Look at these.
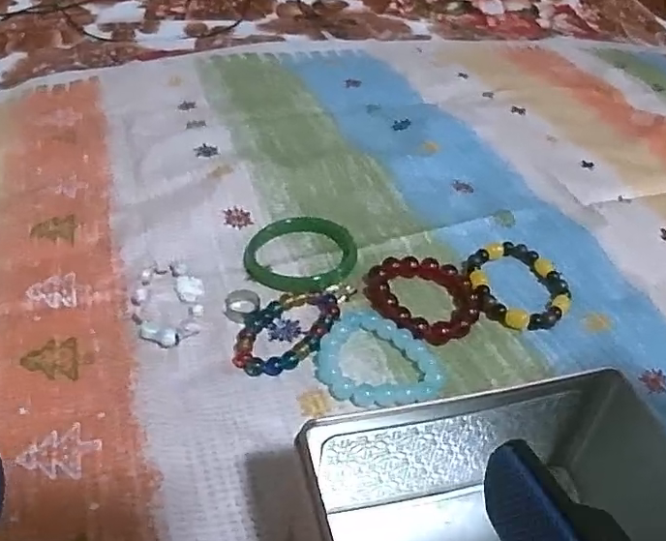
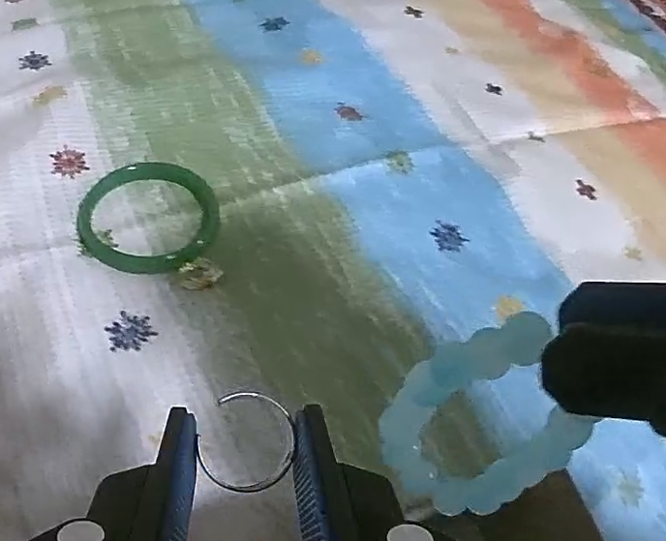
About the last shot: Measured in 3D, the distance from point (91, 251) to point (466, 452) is 21 cm.
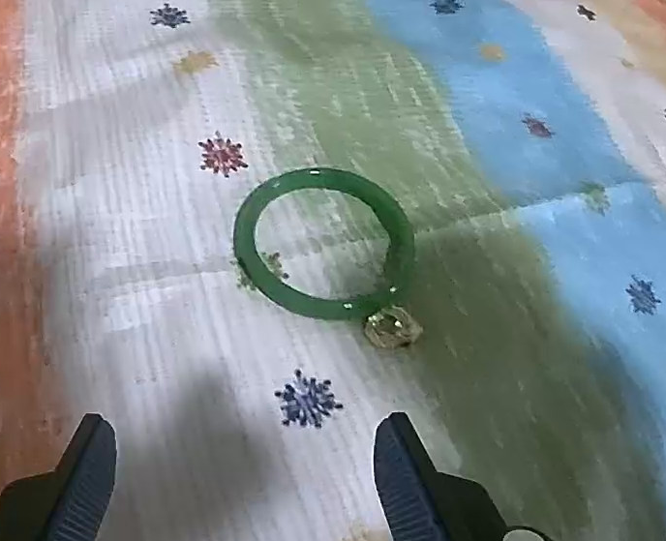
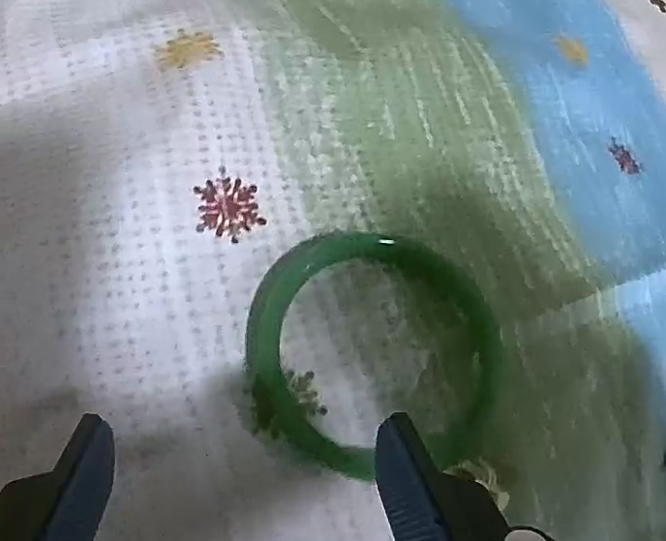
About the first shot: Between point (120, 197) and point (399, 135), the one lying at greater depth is point (399, 135).
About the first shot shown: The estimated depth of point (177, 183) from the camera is 47 cm.
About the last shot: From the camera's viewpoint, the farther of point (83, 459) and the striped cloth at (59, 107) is the striped cloth at (59, 107).
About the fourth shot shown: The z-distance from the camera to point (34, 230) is 15 cm.
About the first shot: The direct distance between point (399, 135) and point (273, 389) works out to 33 cm.
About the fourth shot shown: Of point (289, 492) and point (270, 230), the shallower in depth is point (289, 492).
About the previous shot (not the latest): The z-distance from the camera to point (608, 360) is 26 cm.
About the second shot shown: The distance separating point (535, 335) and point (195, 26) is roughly 40 cm.
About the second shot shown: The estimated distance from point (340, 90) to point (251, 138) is 9 cm.
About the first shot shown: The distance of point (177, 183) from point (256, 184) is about 6 cm.
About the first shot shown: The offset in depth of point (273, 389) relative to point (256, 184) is -17 cm.
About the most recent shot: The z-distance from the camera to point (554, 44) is 27 cm.
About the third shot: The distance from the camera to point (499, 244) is 28 cm.
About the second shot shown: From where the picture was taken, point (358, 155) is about 38 cm away.
